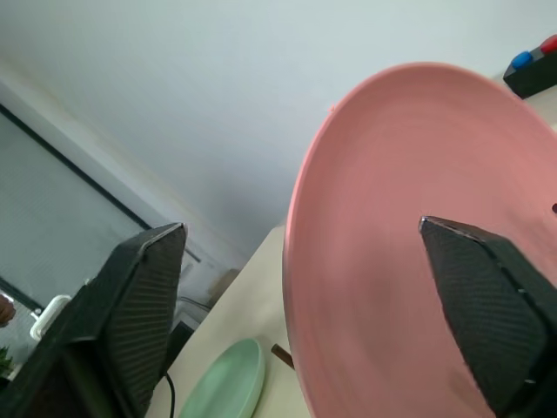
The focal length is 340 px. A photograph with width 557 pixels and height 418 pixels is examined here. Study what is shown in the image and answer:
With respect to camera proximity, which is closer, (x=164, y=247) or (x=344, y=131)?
(x=164, y=247)

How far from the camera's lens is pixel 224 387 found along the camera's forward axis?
1.685 feet

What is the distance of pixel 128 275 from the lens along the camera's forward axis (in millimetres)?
66

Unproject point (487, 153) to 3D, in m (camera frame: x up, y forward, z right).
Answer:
(0.029, 0.172, 0.108)

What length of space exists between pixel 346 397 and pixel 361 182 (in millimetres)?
78

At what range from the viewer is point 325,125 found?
119mm

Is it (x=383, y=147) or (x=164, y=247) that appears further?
(x=383, y=147)

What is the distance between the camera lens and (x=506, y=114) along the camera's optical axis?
0.560 ft

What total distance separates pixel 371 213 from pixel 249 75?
833 mm

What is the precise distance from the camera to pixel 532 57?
442mm

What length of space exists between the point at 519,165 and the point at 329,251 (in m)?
0.12

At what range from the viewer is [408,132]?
0.514ft

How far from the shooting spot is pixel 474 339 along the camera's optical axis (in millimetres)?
77

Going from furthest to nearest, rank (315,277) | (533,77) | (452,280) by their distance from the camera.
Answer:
(533,77) → (315,277) → (452,280)

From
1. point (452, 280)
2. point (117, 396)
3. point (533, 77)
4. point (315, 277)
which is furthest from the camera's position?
point (533, 77)

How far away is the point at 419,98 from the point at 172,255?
130 millimetres

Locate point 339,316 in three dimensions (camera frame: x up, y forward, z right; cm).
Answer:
(-3.6, 11.7, 2.2)

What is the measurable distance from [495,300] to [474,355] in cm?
1.7

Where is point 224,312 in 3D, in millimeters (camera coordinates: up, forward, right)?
(-233, 793, -114)

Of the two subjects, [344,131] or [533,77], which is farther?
[533,77]

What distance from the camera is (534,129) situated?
0.563ft

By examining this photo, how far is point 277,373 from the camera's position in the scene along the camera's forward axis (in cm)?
43.1

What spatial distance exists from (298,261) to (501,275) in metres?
0.05
